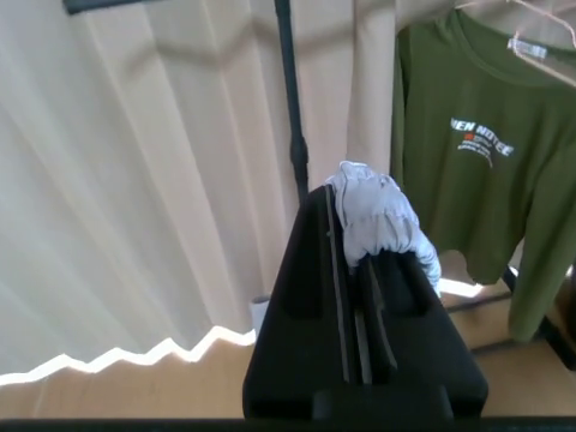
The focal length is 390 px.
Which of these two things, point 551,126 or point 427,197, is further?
point 427,197

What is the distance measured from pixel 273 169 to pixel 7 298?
0.834 meters

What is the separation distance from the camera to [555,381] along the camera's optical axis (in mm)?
1119

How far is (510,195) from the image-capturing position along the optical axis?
75.9cm

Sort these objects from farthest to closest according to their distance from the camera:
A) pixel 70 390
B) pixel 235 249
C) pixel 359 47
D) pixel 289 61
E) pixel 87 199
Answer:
pixel 70 390 > pixel 235 249 > pixel 87 199 > pixel 359 47 > pixel 289 61

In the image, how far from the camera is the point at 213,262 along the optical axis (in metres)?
1.116

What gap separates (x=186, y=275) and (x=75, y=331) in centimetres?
41.2

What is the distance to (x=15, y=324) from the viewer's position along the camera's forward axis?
1216 millimetres

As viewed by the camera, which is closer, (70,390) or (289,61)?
(289,61)

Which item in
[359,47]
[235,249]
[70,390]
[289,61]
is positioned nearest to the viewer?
[289,61]

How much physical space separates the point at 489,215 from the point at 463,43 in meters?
0.350

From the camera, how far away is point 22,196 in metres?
0.912

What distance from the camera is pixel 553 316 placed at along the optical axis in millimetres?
1246

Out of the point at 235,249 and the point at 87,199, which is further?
the point at 235,249

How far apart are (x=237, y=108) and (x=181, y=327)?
745mm

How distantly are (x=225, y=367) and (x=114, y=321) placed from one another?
38.1cm

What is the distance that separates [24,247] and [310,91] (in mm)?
792

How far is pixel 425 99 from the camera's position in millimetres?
806

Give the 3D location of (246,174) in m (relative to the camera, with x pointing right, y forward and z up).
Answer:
(-0.104, 1.000, 0.104)

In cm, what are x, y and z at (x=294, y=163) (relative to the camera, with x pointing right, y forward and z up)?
(1.1, 73.1, 9.6)

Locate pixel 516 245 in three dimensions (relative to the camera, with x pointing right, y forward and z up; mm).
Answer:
(490, 828, -63)

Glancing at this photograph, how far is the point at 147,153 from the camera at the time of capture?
91.2cm

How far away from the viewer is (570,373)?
3.690ft
